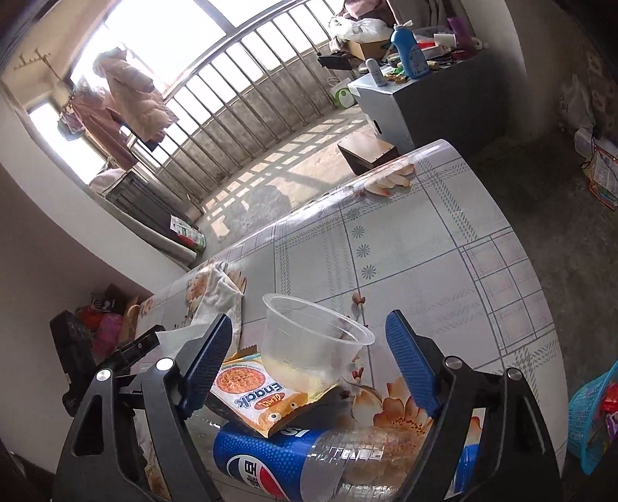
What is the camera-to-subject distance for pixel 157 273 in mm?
1202

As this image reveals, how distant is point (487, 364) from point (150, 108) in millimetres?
1827

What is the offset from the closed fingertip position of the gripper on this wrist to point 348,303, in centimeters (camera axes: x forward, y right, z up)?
(7.5, 3.6, -0.6)

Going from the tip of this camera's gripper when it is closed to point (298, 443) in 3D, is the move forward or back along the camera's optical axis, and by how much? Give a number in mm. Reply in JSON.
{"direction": "back", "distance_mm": 23}

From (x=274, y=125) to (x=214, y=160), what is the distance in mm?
666

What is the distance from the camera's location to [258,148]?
6.705 ft

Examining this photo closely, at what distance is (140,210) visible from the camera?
4.270 ft

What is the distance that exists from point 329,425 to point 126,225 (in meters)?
1.492

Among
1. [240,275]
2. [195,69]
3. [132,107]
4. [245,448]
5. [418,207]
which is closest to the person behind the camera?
[245,448]

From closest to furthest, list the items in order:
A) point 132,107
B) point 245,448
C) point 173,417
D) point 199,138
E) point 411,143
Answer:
point 173,417, point 245,448, point 411,143, point 132,107, point 199,138

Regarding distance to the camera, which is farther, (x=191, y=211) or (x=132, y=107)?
(x=191, y=211)

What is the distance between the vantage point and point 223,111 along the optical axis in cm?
171.2

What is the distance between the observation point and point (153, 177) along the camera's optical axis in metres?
1.924

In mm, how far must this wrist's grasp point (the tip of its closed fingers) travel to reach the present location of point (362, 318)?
77

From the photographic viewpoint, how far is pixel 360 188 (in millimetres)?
266

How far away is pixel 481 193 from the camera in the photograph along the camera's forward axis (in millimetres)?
178

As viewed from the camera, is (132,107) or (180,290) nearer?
(180,290)

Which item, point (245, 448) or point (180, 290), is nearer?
point (245, 448)

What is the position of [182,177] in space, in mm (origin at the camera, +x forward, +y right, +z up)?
(2109, -1274, 806)

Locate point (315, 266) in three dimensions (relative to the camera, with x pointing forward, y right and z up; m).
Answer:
(0.248, 0.009, -0.011)

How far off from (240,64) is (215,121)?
0.572m

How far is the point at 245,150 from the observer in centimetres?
204.1

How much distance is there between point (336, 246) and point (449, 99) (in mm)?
770

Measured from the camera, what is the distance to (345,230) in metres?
0.250

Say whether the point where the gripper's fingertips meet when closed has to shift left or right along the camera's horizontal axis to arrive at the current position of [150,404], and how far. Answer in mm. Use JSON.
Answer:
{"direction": "left", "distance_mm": 48}

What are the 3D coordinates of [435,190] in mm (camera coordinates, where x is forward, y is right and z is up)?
(208, 130, 65)

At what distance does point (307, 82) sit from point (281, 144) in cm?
61.5
